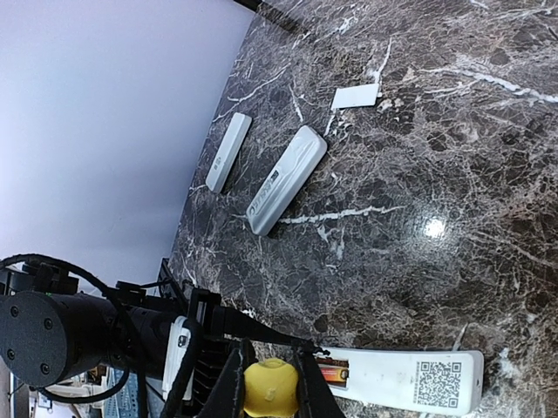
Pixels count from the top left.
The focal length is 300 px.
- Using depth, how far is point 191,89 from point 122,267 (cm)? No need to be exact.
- 46 cm.
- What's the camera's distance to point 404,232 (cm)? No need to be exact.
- 20 cm.
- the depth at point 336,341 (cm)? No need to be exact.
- 22 cm.
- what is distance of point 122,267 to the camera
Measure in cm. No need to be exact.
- 65 cm.
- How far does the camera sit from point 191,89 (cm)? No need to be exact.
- 66 cm.
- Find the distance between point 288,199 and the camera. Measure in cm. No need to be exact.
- 32 cm.
